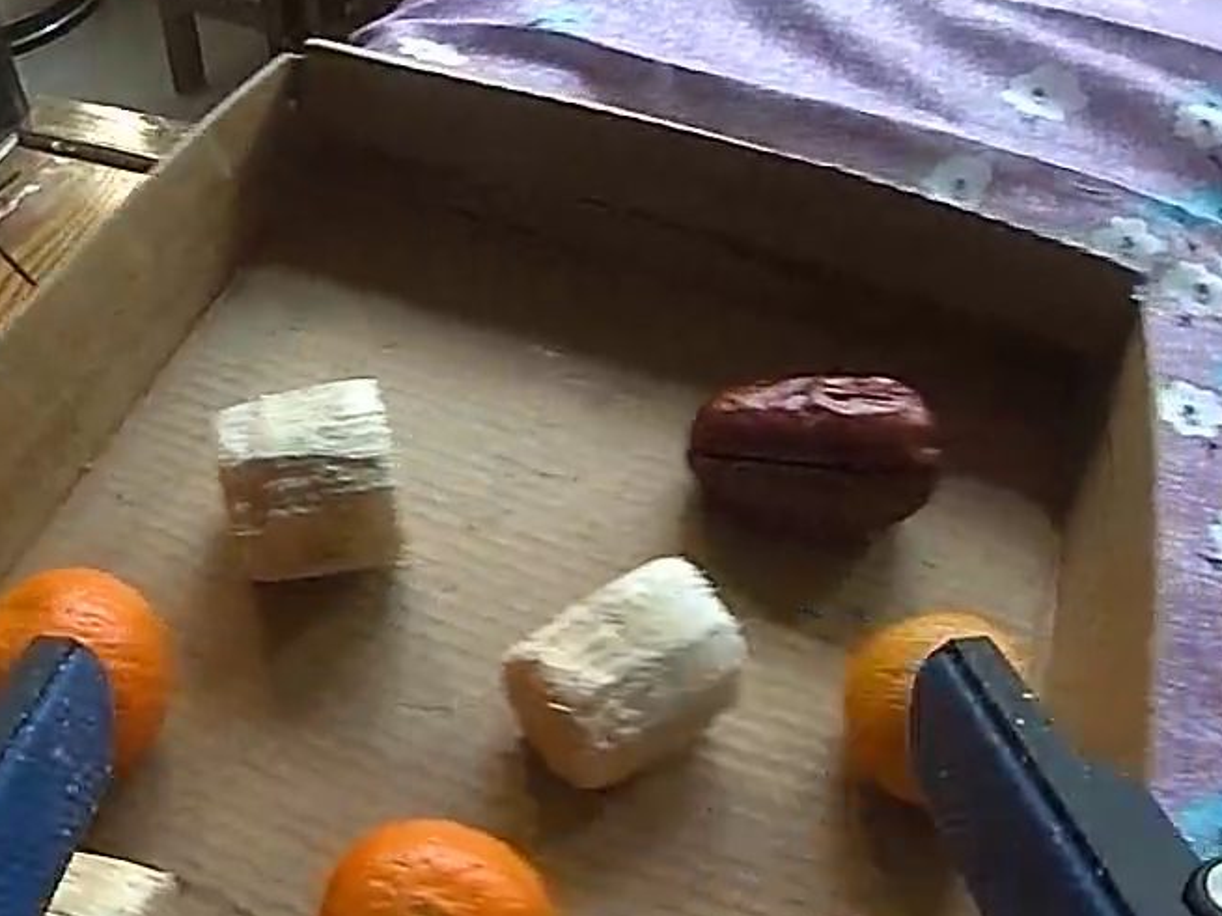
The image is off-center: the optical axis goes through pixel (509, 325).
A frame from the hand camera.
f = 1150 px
(1) in camera coordinates (x right, y down, z forward), what is the position of the wrinkled dark red date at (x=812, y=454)? use m.
Solution: (0.055, 0.022, 0.205)
